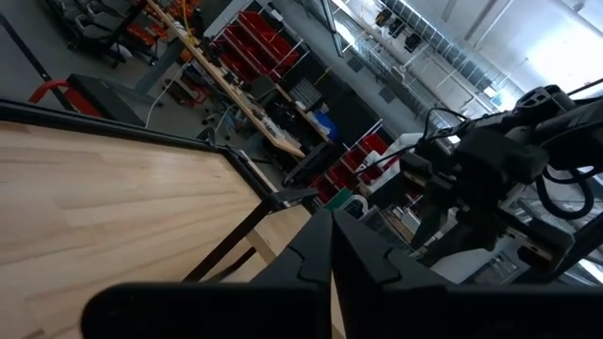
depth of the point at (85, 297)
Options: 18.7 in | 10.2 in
10.2 in
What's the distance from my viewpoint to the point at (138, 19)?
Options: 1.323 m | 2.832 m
2.832 m
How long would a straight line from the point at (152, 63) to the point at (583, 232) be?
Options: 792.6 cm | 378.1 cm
378.1 cm
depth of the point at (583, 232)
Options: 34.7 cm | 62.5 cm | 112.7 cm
62.5 cm
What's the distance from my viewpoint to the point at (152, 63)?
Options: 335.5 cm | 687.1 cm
335.5 cm
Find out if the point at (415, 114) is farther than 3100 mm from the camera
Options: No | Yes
Yes
